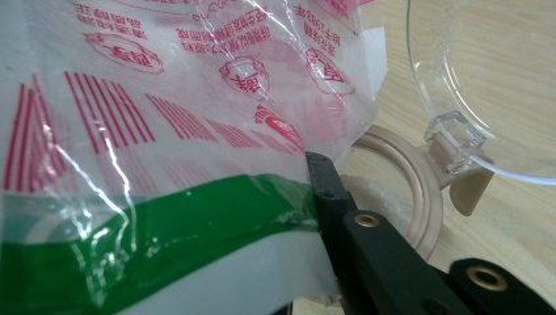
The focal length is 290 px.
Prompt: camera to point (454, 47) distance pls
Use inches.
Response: 10.4 inches

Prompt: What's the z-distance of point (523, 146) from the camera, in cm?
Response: 19.8 centimetres

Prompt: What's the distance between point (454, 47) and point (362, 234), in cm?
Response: 27.3 centimetres

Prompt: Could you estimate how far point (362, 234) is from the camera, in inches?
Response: 2.6 inches

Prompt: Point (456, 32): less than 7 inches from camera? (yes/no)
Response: no

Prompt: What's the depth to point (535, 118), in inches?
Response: 8.1 inches

